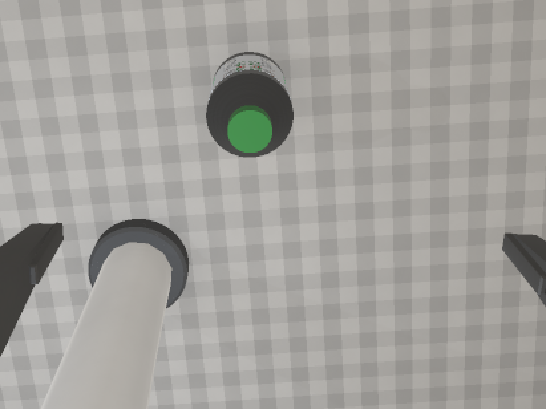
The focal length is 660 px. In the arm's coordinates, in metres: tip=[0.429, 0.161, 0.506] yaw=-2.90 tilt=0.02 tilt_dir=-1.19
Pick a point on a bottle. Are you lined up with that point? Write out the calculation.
Bottle: pixel (249, 105)
Going straight down, the gripper lands at: (256, 13)
Offset right in the picture ≈ -0.006 m
Offset up in the picture ≈ -0.048 m
Picture right, in the arm's axes = (cos(yaw), sin(yaw)) = (cos(-2.90), sin(-2.90)) = (-0.971, -0.239)
Picture up, in the arm's axes = (-sin(yaw), cos(yaw)) = (0.239, -0.971)
Move = offset right · picture right + offset up · picture up = -0.006 · (-0.971, -0.239) + (-0.048) · (0.239, -0.971) = (-0.006, 0.048) m
Goal = tip + move = (0.429, 0.161) + (-0.006, 0.048) = (0.423, 0.209) m
Distance to move = √((-0.006)² + 0.048²) = 0.048 m
Lined up (within 0.02 m)? 0.048 ≥ 0.02, so no
